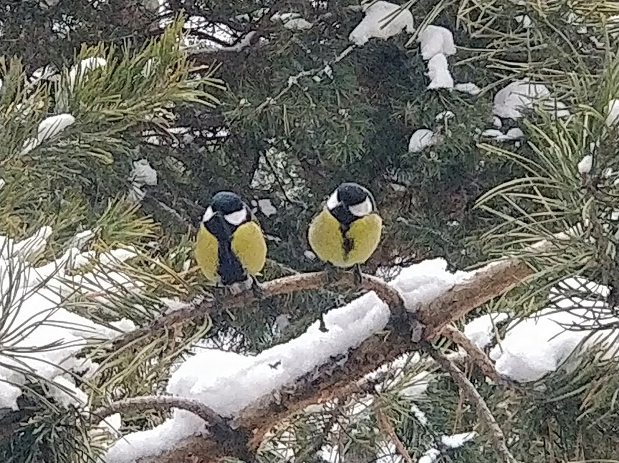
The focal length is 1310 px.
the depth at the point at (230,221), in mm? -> About 1389 millimetres from the camera.
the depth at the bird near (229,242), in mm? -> About 1341 millimetres from the camera.
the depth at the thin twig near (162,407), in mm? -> About 1219 millimetres from the camera.
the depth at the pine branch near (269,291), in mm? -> About 1254 millimetres from the camera.
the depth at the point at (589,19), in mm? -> About 1284 millimetres from the camera.
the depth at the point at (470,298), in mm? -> About 1254 millimetres from the camera.
